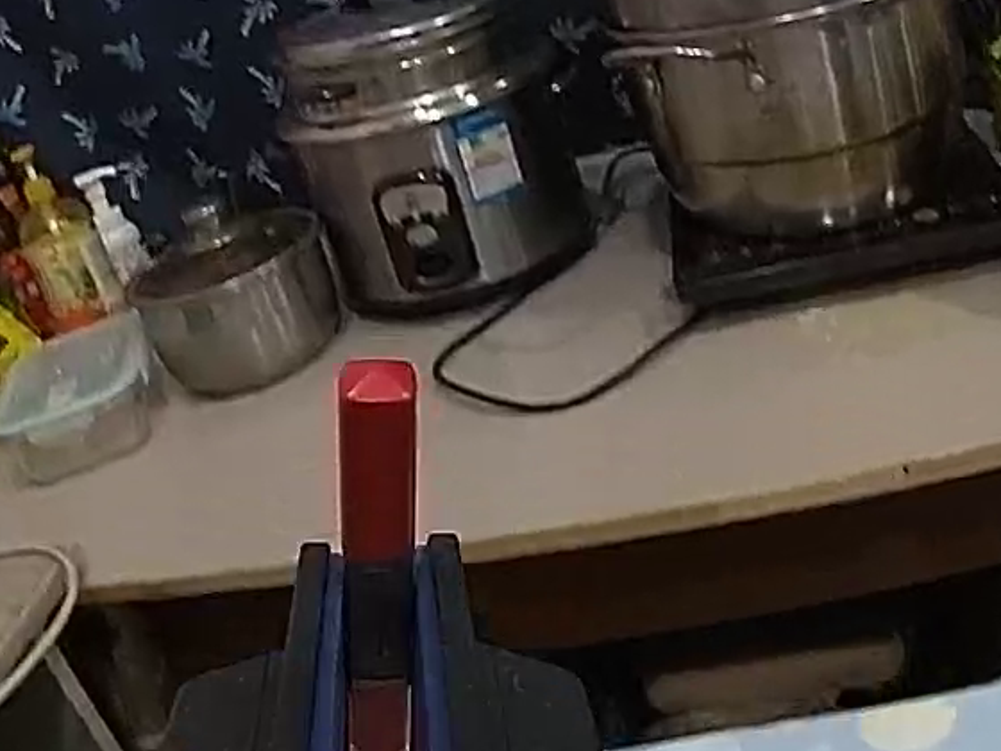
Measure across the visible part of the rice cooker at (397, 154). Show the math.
True size ≈ 23.1 cm
Edges: (303, 173), (561, 123)
Apparent size = √((561 − 303)² + (173 − 123)²) = 263 px
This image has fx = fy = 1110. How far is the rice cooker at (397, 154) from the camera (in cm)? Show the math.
Depth = focal length × true size ÷ apparent size = 1110 × 23.1 ÷ 263 = 97.5 cm
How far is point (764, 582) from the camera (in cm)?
78.1
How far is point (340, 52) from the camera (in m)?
0.911
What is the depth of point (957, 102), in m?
0.761
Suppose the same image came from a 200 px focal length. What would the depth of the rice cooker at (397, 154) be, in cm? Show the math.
Depth = focal length × true size ÷ apparent size = 200 × 23.1 ÷ 263 = 17.6 cm
